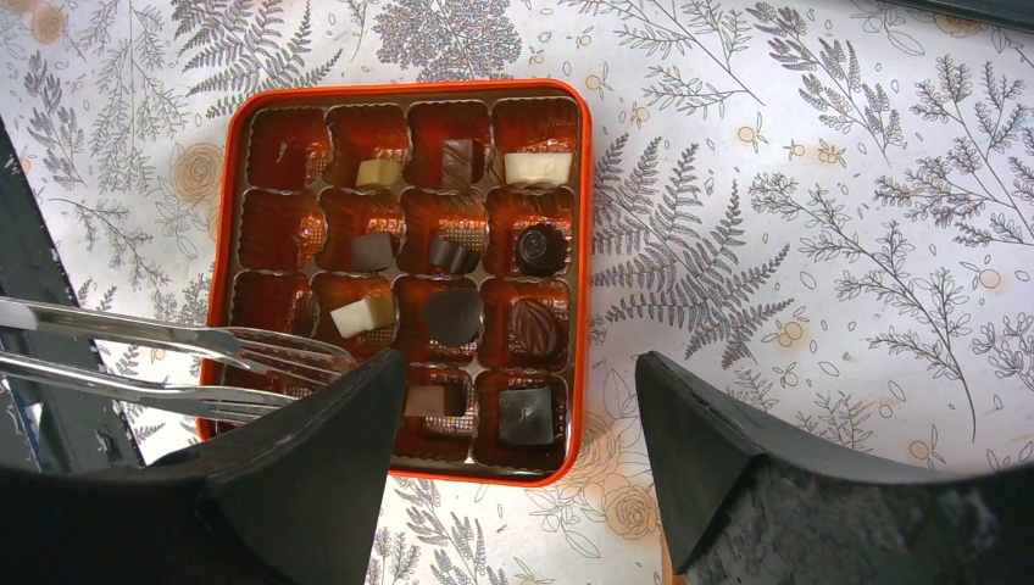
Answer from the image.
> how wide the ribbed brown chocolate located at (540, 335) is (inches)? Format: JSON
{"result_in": 0.9}
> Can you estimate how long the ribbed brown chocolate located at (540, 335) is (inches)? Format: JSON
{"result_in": 1.3}
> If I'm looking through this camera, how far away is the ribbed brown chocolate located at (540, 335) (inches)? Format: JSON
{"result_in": 10.7}
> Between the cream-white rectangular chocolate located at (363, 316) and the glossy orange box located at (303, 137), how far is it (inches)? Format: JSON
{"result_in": 4.4}
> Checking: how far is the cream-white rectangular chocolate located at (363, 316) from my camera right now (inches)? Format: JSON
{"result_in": 10.5}
